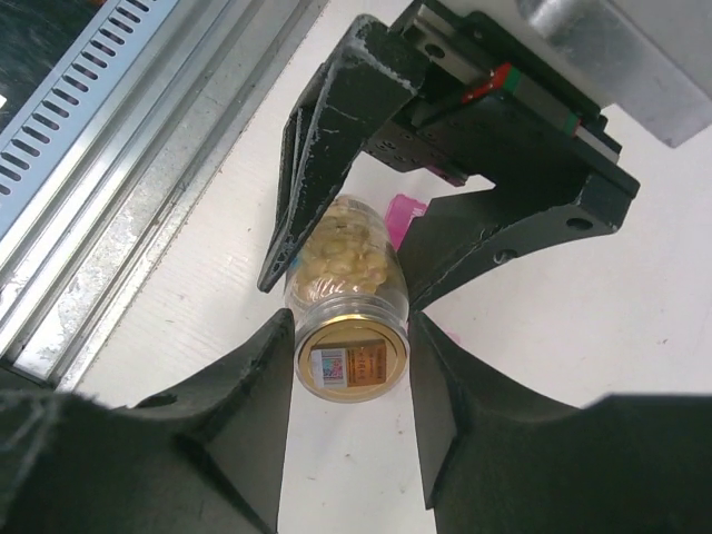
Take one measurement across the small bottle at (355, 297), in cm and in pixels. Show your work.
Real span ≈ 4.7 cm
Endpoints: (289, 307), (406, 290)
Span in the image = sqrt((406 - 289)^2 + (307 - 290)^2) = 118 px
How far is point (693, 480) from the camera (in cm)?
3.1
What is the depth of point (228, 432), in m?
0.069
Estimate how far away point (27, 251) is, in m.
0.279
